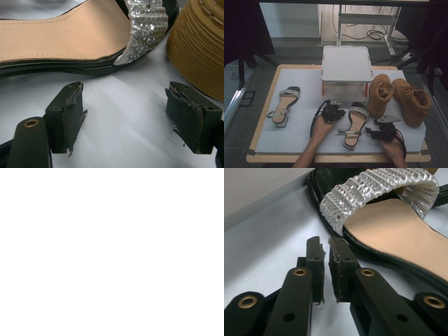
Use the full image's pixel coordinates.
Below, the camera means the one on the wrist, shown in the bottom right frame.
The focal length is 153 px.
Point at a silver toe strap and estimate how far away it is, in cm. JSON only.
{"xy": [377, 192], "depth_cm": 10.8}
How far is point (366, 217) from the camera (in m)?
0.132
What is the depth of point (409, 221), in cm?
13.7
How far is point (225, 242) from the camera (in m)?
0.115
